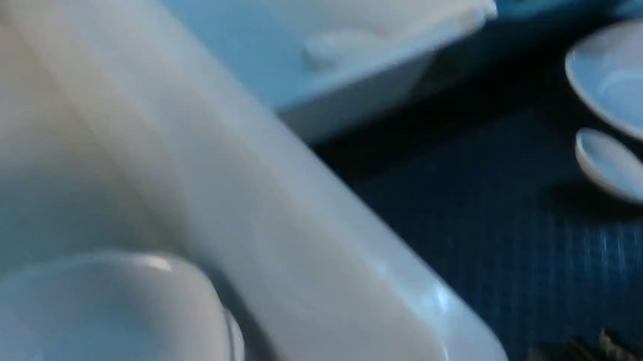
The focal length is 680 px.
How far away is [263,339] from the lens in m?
0.356

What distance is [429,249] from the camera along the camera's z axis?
41.9 centimetres

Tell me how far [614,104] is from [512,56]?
85mm

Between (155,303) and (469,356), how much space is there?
18.5 cm

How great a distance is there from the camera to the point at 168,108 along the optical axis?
33.2cm

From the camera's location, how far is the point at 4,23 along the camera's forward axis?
20.89 inches

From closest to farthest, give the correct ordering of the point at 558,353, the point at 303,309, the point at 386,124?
1. the point at 558,353
2. the point at 303,309
3. the point at 386,124

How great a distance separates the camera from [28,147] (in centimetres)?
45.2

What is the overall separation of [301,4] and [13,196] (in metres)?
0.271

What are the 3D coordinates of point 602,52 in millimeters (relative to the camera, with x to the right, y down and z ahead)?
(211, -96, 519)

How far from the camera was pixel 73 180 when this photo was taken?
1.431ft

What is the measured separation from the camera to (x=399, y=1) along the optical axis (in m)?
0.477

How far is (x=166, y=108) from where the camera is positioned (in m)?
0.336

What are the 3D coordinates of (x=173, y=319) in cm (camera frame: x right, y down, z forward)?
(-7.4, 7.0, 34.0)

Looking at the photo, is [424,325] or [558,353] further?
[424,325]

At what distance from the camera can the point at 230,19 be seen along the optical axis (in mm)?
547

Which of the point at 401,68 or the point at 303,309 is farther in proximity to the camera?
the point at 401,68

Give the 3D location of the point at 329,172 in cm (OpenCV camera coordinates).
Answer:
(0.3, -0.3, 26.5)

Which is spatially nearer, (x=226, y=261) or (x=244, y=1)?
(x=226, y=261)

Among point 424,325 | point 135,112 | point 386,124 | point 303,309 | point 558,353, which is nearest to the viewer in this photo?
point 558,353

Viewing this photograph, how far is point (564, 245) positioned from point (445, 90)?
14.8cm

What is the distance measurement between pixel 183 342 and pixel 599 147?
0.306 metres

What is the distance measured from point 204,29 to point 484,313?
30.5 centimetres
